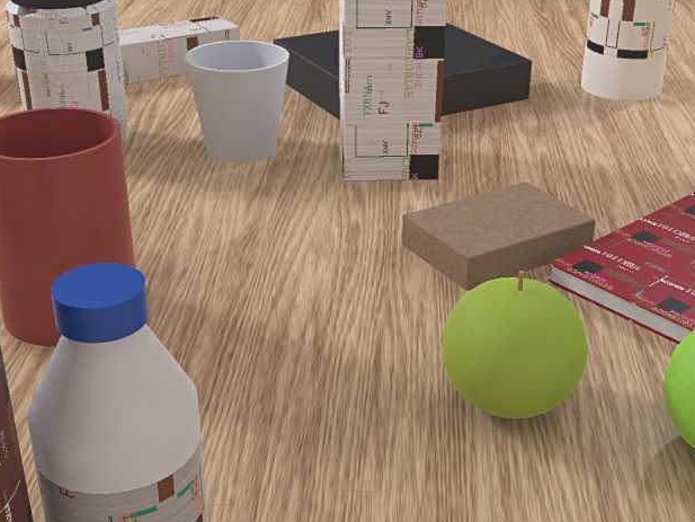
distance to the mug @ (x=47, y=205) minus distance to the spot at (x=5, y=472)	23.3 centimetres
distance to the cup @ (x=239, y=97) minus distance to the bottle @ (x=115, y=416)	45.5 centimetres
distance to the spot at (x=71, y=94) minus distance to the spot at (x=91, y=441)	46.1 centimetres
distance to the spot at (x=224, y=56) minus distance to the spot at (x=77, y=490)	50.4 centimetres
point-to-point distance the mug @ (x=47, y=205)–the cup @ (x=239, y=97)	27.0 centimetres
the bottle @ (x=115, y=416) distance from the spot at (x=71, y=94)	51.2 centimetres
